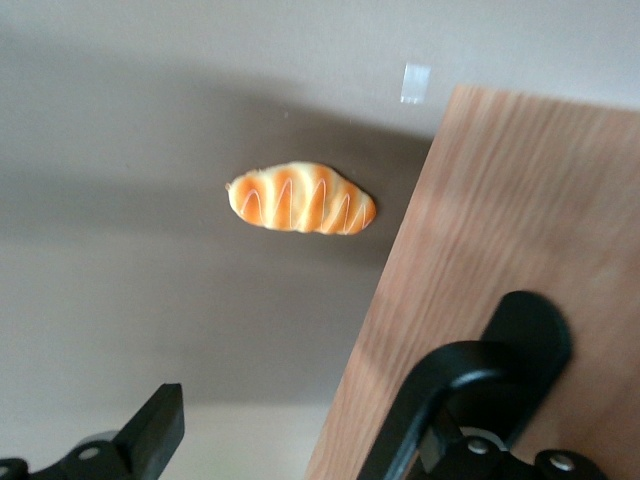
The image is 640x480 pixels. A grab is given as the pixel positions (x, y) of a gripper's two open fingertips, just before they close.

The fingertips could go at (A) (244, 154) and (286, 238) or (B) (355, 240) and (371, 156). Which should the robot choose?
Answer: A

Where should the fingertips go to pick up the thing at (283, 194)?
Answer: [[298, 234], [315, 150]]

